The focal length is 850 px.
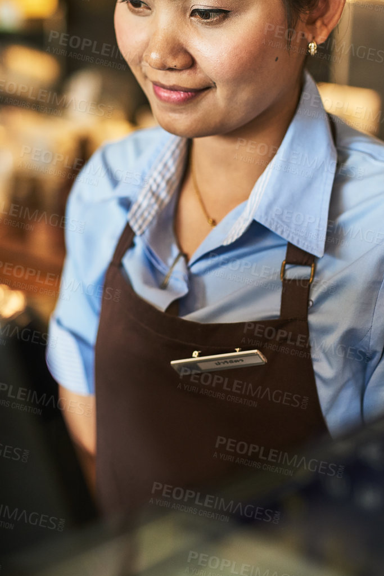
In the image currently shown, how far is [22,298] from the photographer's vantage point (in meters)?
1.16

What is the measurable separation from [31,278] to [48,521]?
4.79 feet

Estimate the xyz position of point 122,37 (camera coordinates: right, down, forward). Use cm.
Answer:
(-6, -23, 75)

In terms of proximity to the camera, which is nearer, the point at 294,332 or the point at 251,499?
the point at 251,499

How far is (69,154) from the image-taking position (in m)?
2.47

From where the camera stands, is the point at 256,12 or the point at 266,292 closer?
the point at 256,12

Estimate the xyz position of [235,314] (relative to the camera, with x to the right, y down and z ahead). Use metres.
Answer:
(0.05, 0.03, 0.90)

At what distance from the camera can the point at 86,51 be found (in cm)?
272

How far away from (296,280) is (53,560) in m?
0.39

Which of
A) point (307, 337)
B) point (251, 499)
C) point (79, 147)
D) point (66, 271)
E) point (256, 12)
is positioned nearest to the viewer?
point (251, 499)

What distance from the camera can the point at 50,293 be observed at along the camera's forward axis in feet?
7.16

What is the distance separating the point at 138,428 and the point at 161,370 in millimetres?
105

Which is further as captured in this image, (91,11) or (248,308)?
(91,11)

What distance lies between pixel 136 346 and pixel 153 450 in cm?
14

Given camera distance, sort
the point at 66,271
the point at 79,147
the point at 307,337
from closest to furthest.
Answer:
1. the point at 307,337
2. the point at 66,271
3. the point at 79,147

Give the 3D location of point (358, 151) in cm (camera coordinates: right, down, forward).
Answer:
(17, -14, 88)

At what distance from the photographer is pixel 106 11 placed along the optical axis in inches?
102

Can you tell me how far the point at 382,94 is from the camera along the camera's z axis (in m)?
1.70

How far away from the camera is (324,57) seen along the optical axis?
108 cm

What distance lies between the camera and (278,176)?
0.86m

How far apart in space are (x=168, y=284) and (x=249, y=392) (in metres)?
0.16

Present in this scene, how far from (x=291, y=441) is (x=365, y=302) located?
0.17m

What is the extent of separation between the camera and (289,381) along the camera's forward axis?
0.87m
